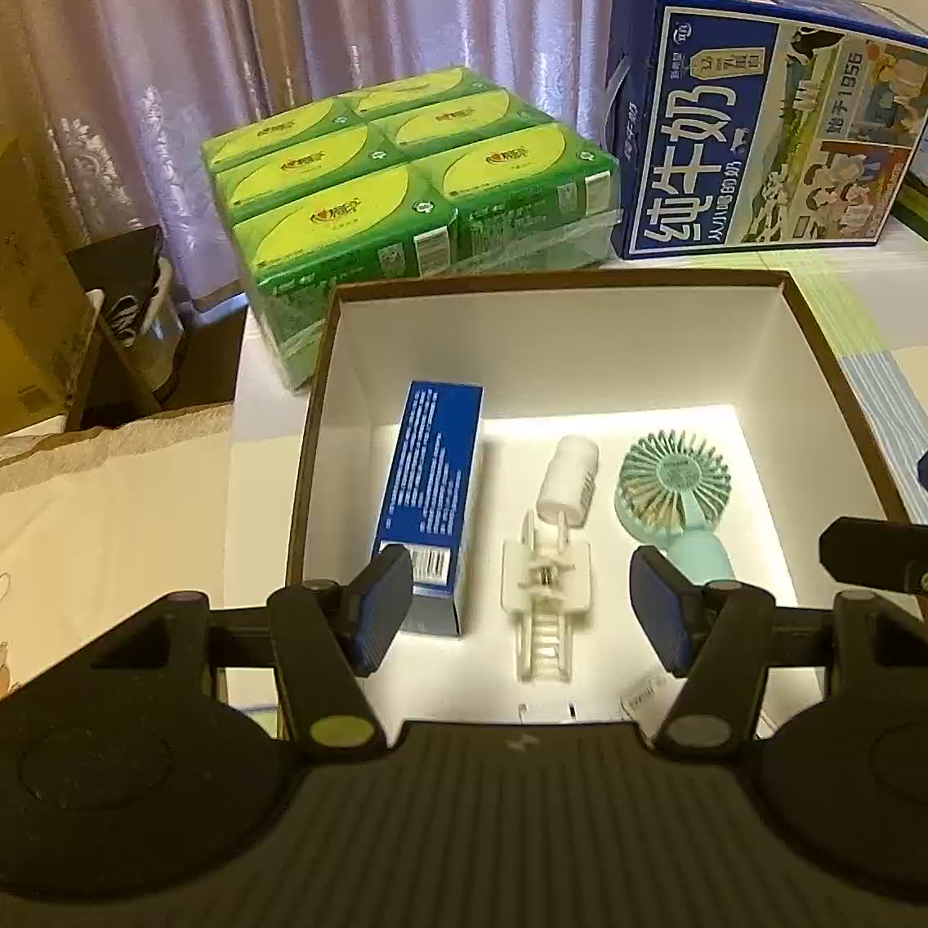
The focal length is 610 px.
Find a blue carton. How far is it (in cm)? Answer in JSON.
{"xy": [425, 503], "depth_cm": 27.3}
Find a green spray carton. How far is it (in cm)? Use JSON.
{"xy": [266, 182], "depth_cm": 38.5}
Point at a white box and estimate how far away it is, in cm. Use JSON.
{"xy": [611, 356], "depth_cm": 34.5}
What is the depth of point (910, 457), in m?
0.372
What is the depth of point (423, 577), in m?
0.251
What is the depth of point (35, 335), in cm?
70.1
